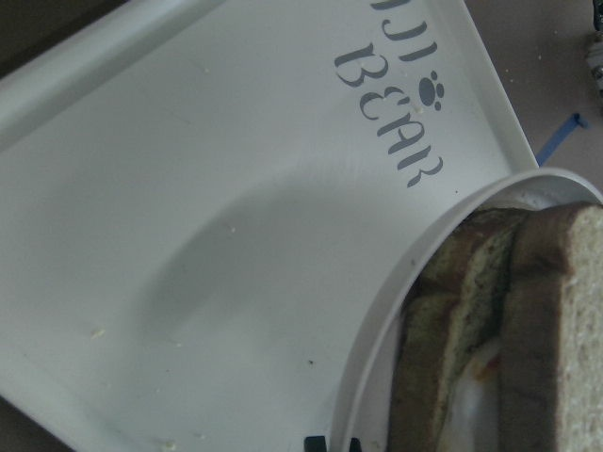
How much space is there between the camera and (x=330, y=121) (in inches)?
8.30

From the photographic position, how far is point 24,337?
0.147 metres

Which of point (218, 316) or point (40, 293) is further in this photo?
point (218, 316)

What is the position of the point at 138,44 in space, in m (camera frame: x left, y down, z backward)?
(0.060, -0.068, -0.161)

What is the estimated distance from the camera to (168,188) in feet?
0.566

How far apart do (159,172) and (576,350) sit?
162 mm

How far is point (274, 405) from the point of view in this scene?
0.657 ft

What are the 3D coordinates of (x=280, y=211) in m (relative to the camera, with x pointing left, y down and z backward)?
(0.010, -0.008, -0.199)

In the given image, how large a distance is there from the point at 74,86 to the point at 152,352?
101mm

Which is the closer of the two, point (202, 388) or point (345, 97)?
point (202, 388)

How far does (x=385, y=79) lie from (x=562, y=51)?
6.78 inches

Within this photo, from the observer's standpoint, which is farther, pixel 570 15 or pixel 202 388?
pixel 570 15

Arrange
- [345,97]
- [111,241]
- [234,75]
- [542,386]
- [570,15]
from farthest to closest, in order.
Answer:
1. [570,15]
2. [345,97]
3. [234,75]
4. [111,241]
5. [542,386]

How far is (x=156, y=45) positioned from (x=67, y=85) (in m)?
0.037

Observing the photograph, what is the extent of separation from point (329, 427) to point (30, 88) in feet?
0.626

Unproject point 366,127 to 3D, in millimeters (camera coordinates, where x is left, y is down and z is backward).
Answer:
(-33, -51, -222)

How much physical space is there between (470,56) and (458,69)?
11mm

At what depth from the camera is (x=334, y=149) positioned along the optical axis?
0.212 m

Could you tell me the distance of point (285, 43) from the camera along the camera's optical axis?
19.7cm

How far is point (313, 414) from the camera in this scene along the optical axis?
0.695 ft

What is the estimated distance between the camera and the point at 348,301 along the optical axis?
8.68 inches

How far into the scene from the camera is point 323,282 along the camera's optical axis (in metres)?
0.213

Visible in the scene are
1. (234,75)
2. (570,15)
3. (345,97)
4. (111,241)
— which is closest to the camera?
(111,241)
